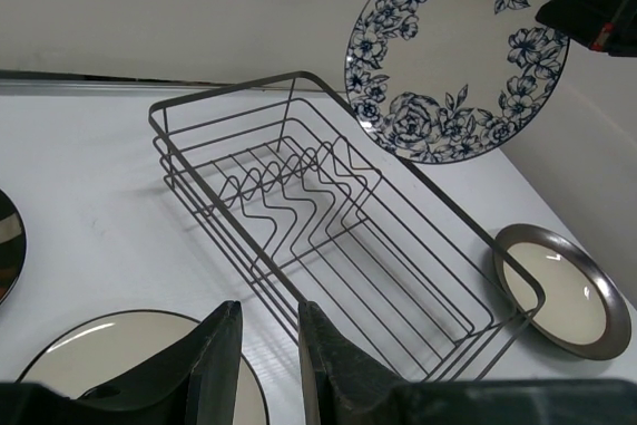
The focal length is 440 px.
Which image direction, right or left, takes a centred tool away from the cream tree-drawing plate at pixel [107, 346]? right
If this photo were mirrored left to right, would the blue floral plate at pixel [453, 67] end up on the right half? no
